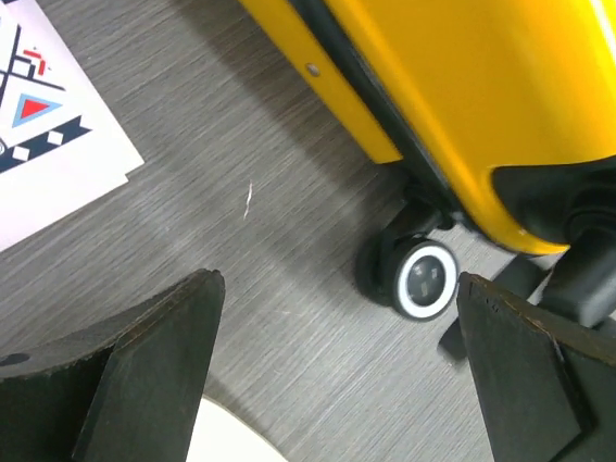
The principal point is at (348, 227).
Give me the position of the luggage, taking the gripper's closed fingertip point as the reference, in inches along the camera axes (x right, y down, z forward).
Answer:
[2.8, -2.7, 0.4]
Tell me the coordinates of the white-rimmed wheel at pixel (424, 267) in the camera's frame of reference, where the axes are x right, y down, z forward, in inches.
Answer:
[1.9, 1.0, 10.8]
